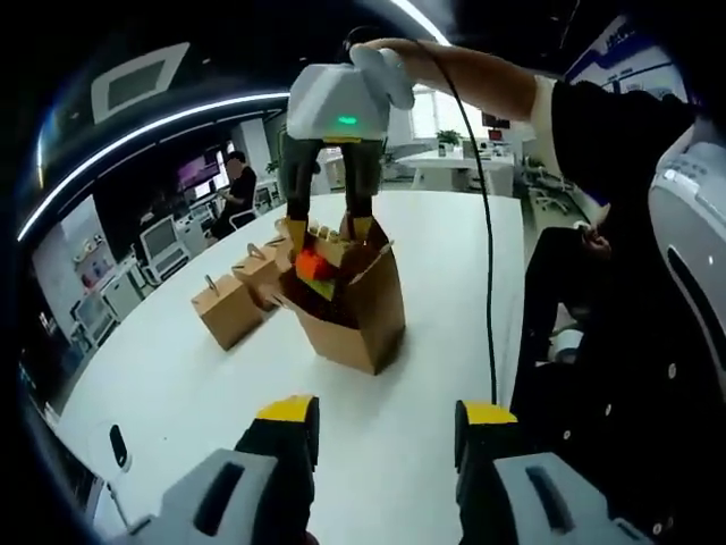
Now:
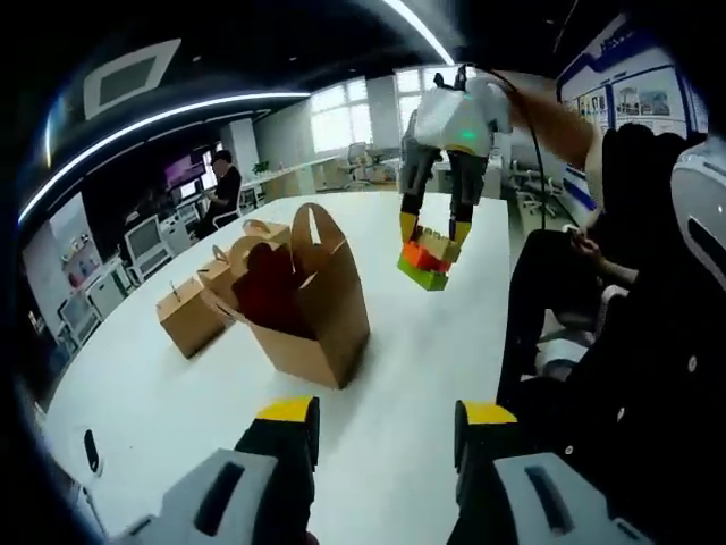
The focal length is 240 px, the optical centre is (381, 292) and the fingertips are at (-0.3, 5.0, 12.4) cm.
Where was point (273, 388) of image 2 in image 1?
[312, 376]
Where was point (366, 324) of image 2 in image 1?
[403, 316]
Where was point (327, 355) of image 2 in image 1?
[366, 344]
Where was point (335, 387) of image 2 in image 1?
[372, 373]
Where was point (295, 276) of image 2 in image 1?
[338, 271]
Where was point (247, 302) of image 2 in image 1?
[295, 294]
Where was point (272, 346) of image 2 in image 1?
[317, 335]
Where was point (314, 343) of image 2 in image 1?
[356, 332]
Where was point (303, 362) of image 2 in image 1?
[344, 350]
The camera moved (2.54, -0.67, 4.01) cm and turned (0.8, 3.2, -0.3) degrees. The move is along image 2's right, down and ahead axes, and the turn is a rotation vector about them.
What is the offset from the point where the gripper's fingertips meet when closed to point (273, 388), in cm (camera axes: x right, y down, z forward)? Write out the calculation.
Match in image 1: (312, 376)
Lens distortion: too large to triangulate
Depth by eye ≈ 25.1 cm
Right of the camera ≈ -12.9 cm
Down from the camera ≈ 11.5 cm
From the fingertips = (right, down, depth) − fingertips = (-12.9, 11.5, 25.1) − (-0.3, 5.0, 12.4) = (-12.6, 6.5, 12.7) cm
Would the fingertips close on that exact spot? no
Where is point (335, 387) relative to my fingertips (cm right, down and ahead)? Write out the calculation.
Match in image 1: (372, 373)
Lens distortion: too large to triangulate
Depth by eye ≈ 24.5 cm
Right of the camera ≈ -5.0 cm
Down from the camera ≈ 10.4 cm
From the fingertips = (right, down, depth) − fingertips = (-5.0, 10.4, 24.5) − (-0.3, 5.0, 12.4) = (-4.7, 5.4, 12.1) cm
Would the fingertips close on that exact spot? no
